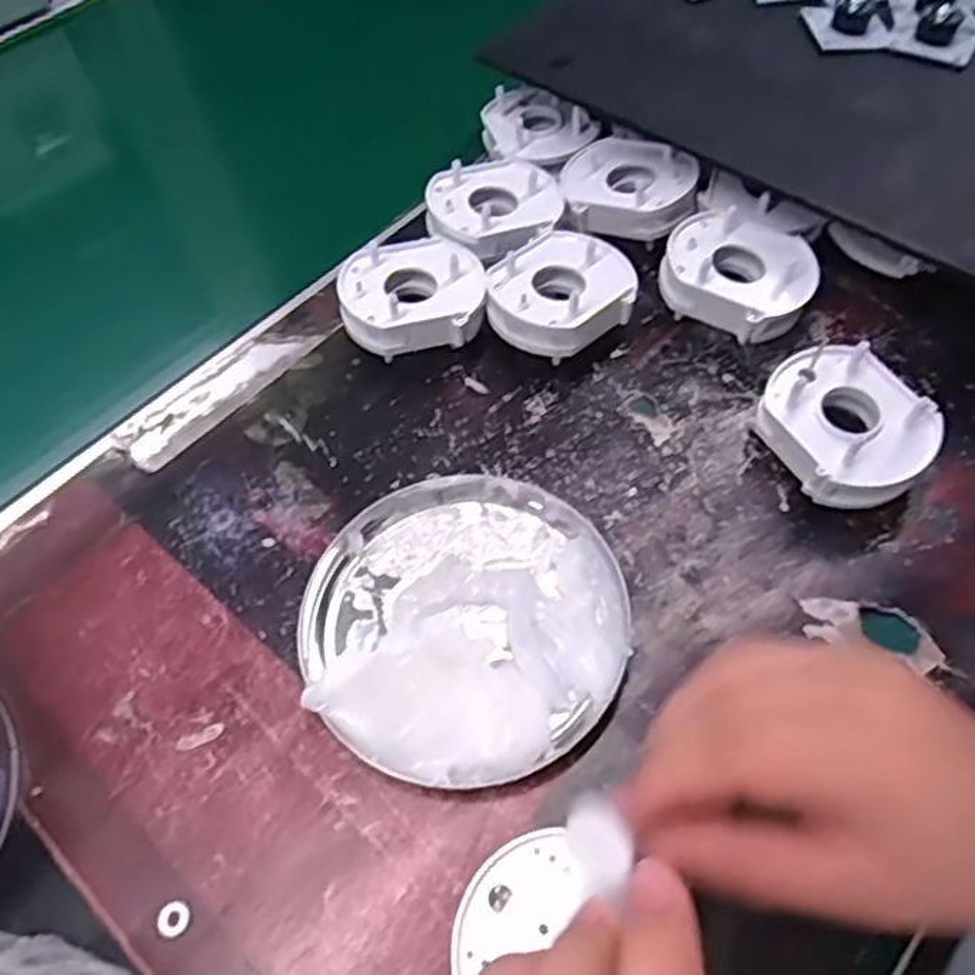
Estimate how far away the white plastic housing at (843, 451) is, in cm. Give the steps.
Edge pixels: (774, 369), (908, 489)
True size ≈ 7.7 cm
Size in the image = √((908 - 774)² + (489 - 369)²) = 180 px
Focal length ≈ 810 px
Depth = focal length · true size / size in the image = 810 · 7.7 / 180 = 34.6 cm
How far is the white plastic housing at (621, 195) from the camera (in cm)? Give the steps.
Edge pixels: (559, 181), (698, 181)
True size ≈ 7.4 cm
Size in the image = 698 - 559 = 139 px
Depth = focal length · true size / size in the image = 810 · 7.4 / 139 = 43.1 cm
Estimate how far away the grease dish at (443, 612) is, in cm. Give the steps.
Edge pixels: (296, 630), (632, 630)
True size ≈ 13.3 cm
Size in the image = 632 - 296 = 336 px
Depth = focal length · true size / size in the image = 810 · 13.3 / 336 = 32.1 cm
